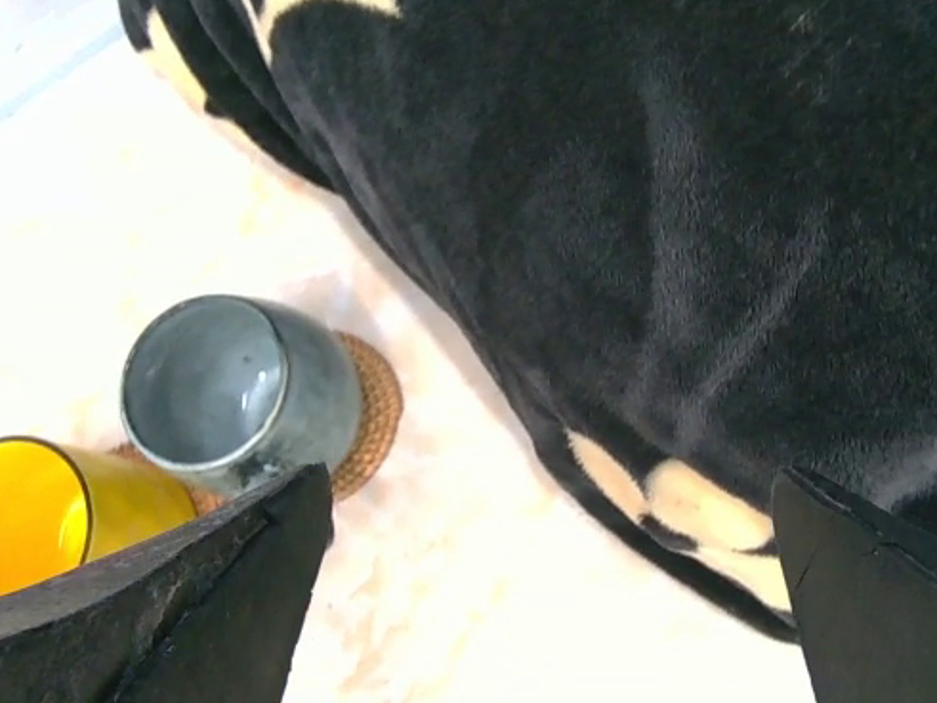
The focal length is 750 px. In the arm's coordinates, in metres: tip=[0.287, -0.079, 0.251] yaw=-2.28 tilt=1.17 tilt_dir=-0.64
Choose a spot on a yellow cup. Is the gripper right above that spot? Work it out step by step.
Yellow cup: at (27, 514)
Spot straight below the gripper: (626, 549)
Gap right in the image ≈ -0.296 m
Gap up in the image ≈ 0.016 m
Image right, in the arm's axes = (cos(yaw), sin(yaw)) = (cos(-2.28), sin(-2.28)) = (-0.651, -0.759)
Image up, in the arm's axes = (-sin(yaw), cos(yaw)) = (0.759, -0.651)
Move = gap right × image right + gap up × image up = -0.296 × (-0.651, -0.759) + 0.016 × (0.759, -0.651) = (0.205, 0.214) m
New position = tip + move = (0.287, -0.079) + (0.205, 0.214) = (0.492, 0.135) m
Length of the move = √(0.205² + 0.214²) = 0.296 m
Lined up (within 0.02 m)? 0.296 ≥ 0.02, so no
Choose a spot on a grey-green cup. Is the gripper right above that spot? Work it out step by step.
Grey-green cup: at (228, 390)
Spot straight below the gripper: (626, 549)
Gap right in the image ≈ -0.207 m
Gap up in the image ≈ 0.082 m
Image right, in the arm's axes = (cos(yaw), sin(yaw)) = (cos(-2.28), sin(-2.28)) = (-0.651, -0.759)
Image up, in the arm's axes = (-sin(yaw), cos(yaw)) = (0.759, -0.651)
Move = gap right × image right + gap up × image up = -0.207 × (-0.651, -0.759) + 0.082 × (0.759, -0.651) = (0.197, 0.104) m
New position = tip + move = (0.287, -0.079) + (0.197, 0.104) = (0.484, 0.025) m
Length of the move = √(0.197² + 0.104²) = 0.223 m
Lined up (within 0.02 m)? 0.223 ≥ 0.02, so no
